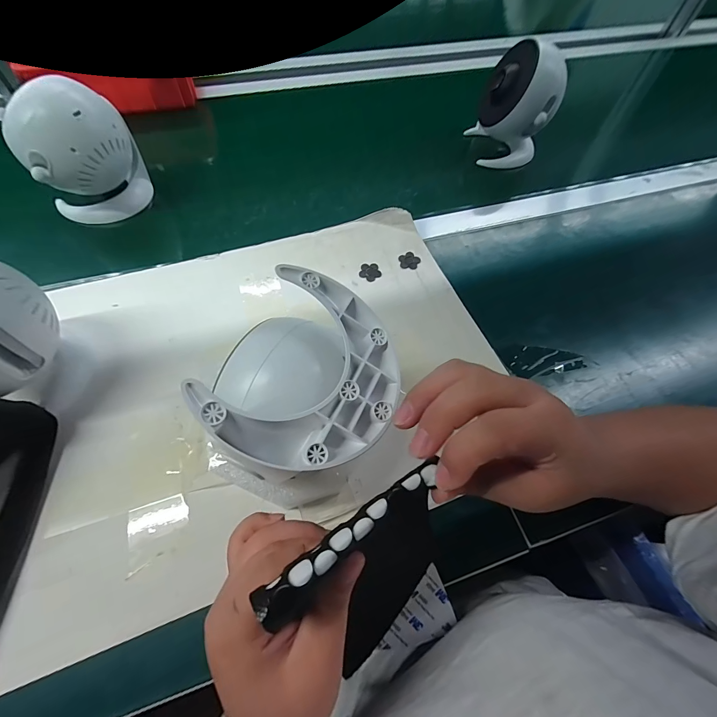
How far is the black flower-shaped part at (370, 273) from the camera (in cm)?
41.1
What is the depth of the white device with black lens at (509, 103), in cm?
50.0
